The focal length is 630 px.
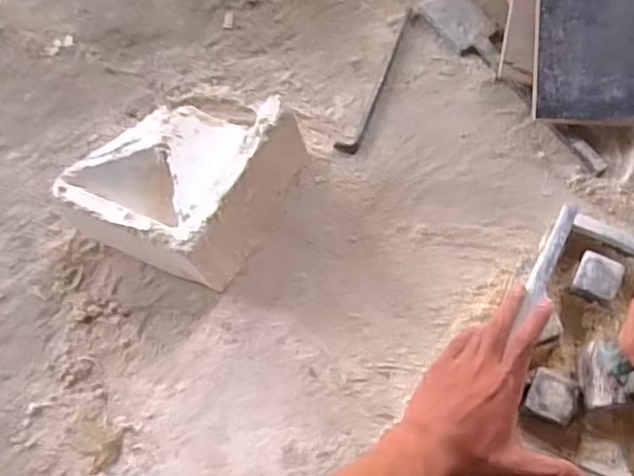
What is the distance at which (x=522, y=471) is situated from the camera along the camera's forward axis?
443 millimetres

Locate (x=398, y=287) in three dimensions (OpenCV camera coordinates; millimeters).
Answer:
(91, 55, 681)

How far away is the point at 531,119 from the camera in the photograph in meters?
0.75

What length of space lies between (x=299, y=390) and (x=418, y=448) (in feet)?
0.78

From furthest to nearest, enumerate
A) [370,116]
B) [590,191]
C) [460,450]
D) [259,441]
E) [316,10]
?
1. [316,10]
2. [370,116]
3. [590,191]
4. [259,441]
5. [460,450]

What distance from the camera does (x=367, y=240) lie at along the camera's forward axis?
709 mm

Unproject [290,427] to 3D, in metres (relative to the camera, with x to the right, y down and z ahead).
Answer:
(-0.024, 0.188, 0.625)

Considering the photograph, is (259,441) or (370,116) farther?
(370,116)

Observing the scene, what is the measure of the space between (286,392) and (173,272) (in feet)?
0.62

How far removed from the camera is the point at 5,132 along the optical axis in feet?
2.74

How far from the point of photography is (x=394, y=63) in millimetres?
802

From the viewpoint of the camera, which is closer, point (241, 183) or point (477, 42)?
point (241, 183)

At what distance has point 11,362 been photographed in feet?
2.33

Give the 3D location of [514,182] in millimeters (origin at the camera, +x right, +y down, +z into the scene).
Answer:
(233, -66, 715)

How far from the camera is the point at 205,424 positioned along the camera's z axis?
63.9 cm

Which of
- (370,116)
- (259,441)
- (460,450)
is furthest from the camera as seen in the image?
(370,116)

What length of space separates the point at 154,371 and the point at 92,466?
104 mm

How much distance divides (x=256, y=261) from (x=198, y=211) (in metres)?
0.10

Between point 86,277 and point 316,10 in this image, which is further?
point 316,10

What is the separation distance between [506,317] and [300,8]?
56.1cm

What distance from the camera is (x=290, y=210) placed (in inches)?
28.90

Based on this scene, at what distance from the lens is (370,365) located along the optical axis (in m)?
0.64

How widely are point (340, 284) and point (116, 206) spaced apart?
23.4 cm
